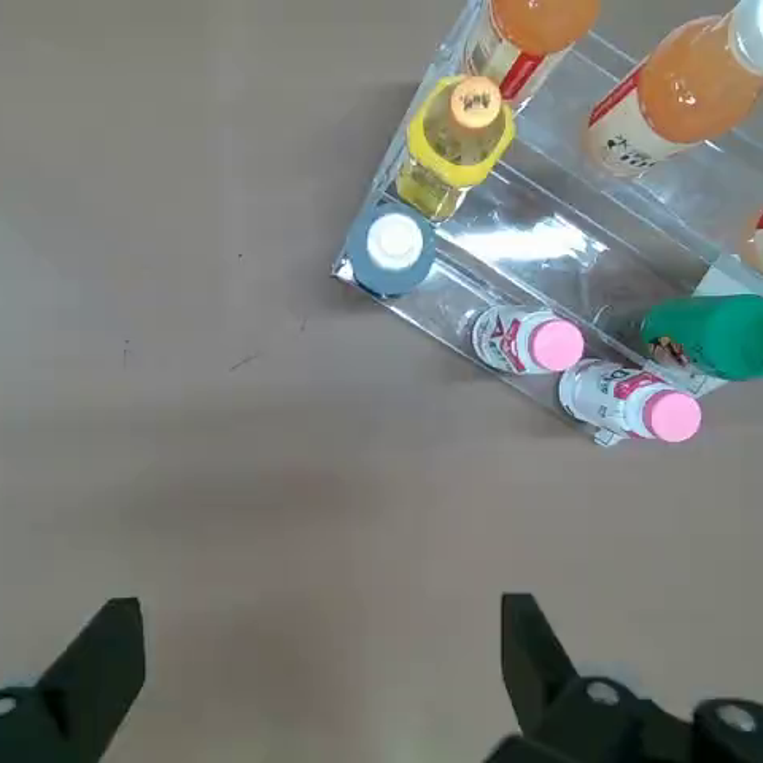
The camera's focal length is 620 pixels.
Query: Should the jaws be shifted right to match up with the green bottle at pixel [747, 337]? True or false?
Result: true
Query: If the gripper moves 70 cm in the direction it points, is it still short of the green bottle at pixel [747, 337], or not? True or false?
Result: false
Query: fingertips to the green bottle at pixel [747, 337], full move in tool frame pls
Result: right by 27.7 cm, up by 5.5 cm and forward by 28.0 cm
